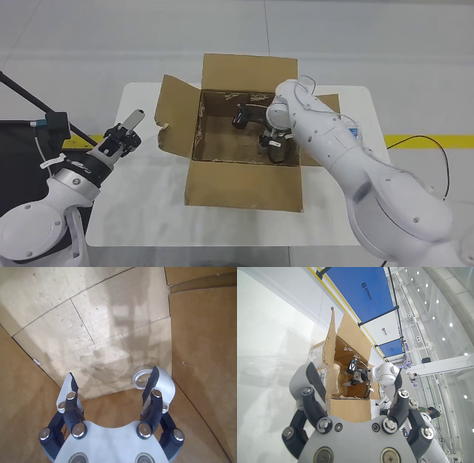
**Question:** Along the viewing direction, how far away is the box at column 194, row 341?
**Answer:** 9.1 centimeters

**Question:** How far apart, point to point, are the spot at column 189, row 404 and the box at column 194, row 341?
**Answer:** 9.4 centimeters

**Question:** Length of the straight line joining the spot at column 46, row 352 and the spot at column 161, row 309?
**Answer:** 18.3 centimeters

